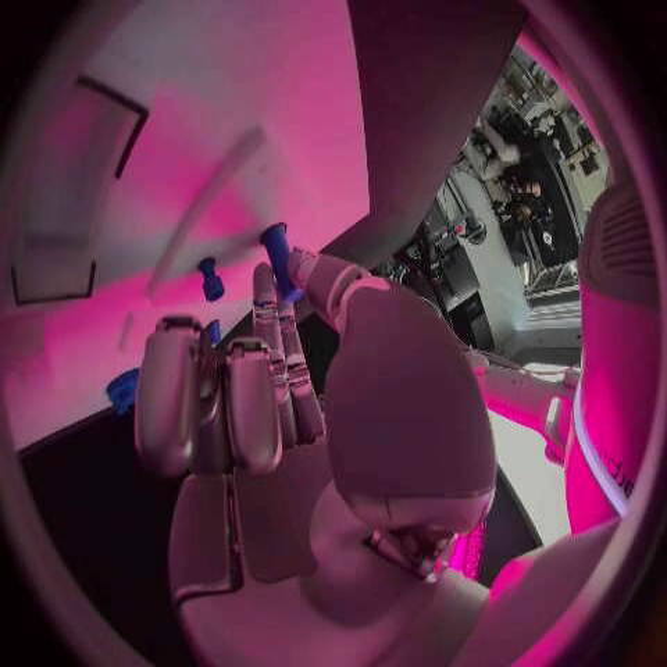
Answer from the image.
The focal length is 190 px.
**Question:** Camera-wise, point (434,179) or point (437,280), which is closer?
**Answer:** point (434,179)

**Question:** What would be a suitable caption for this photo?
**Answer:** A robotic hand reaches toward small blue objects by a pale surface under pink light.

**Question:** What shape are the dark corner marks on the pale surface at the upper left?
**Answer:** They are L-shaped, like corner brackets.

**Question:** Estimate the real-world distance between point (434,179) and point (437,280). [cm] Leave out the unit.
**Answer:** 41.3

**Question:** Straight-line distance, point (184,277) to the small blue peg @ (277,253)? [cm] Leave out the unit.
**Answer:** 6.4

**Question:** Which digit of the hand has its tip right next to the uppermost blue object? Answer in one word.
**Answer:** Thumb

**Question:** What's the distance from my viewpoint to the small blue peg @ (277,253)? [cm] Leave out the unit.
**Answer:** 11.6

